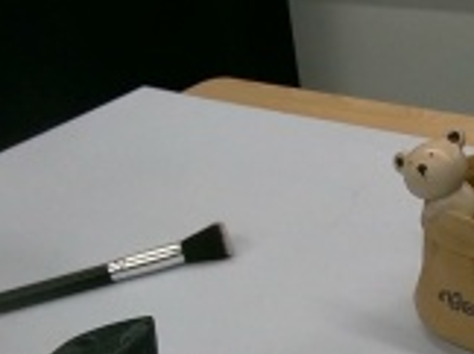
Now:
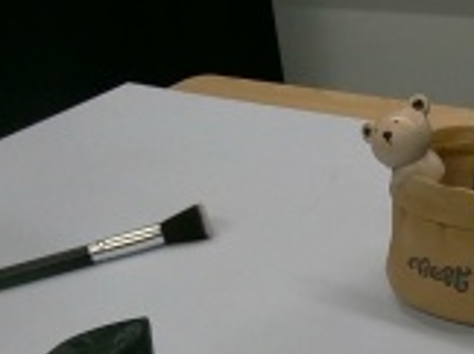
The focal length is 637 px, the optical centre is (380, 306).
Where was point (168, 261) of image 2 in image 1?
[188, 282]
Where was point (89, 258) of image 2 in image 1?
[109, 277]
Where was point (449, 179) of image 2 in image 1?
out of view
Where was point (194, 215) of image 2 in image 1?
[215, 233]
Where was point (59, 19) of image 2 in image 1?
[73, 13]
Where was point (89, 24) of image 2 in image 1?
[102, 19]
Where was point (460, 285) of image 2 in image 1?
out of view
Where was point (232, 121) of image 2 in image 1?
[251, 130]
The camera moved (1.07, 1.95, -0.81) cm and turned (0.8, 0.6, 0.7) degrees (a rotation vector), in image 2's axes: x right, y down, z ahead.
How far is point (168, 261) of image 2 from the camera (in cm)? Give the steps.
Match in image 1: (188, 282)
Lens distortion: small
Without the rotation = (188, 282) rotated by (-0.8, -0.6, -0.7) degrees = (181, 293)
Disparity in y = 293 - 261 = 32 px
Pixels from centre = 293 - 306 = -13 px
Depth = (focal length * move down - pixels from centre * move ahead) / disparity = (637 * 1.95 - (-13) * (-0.81)) / 32 = (1242.15 - 10.53) / 32 = 1231.62 / 32 = 38.5 cm
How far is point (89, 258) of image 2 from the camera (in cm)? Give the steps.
Match in image 1: (109, 277)
Lens distortion: small
Without the rotation = (109, 277) rotated by (-0.8, -0.6, -0.7) degrees = (101, 289)
Disparity in y = 289 - 258 = 31 px
Pixels from centre = 289 - 306 = -17 px
Depth = (focal length * move down - pixels from centre * move ahead) / disparity = (637 * 1.95 - (-17) * (-0.81)) / 31 = (1242.15 - 13.77) / 31 = 1228.38 / 31 = 39.6 cm
